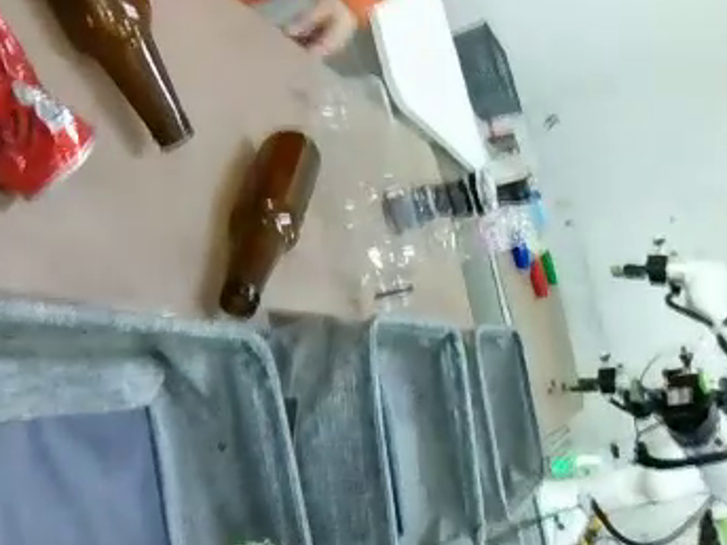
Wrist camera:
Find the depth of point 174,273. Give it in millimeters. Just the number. 489
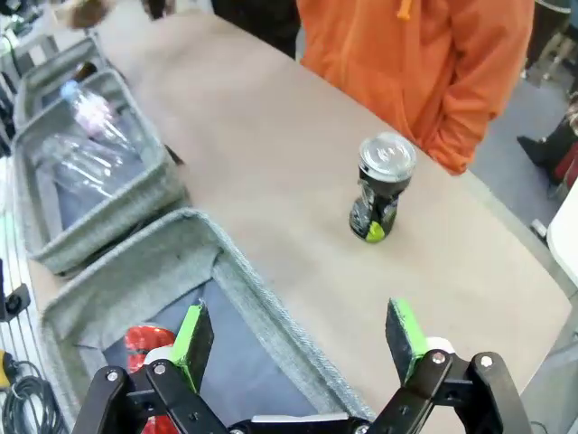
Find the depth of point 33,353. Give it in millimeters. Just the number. 437
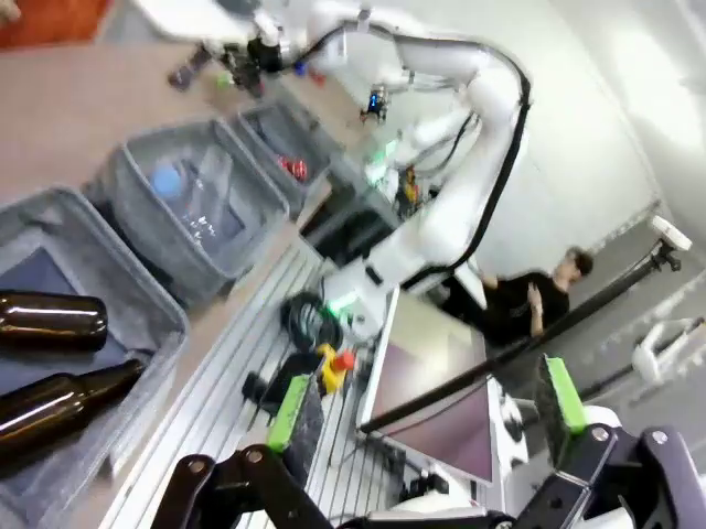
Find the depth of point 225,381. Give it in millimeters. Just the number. 637
